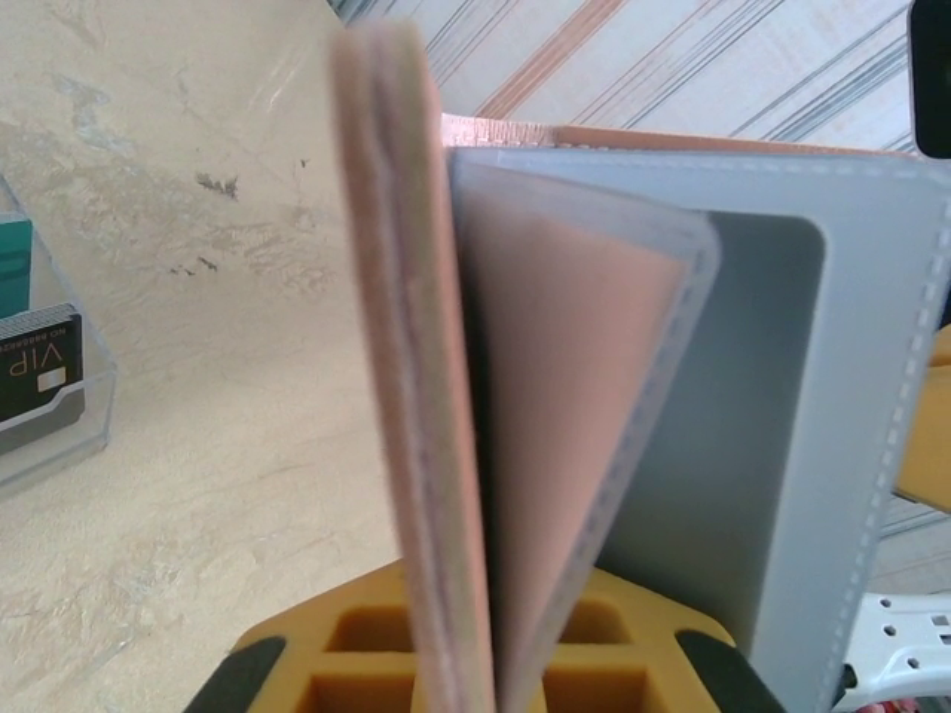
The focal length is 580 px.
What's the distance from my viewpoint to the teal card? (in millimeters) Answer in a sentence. I'd estimate 229 mm.
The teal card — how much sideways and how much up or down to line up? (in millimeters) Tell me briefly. Approximately 181 mm left and 10 mm up.
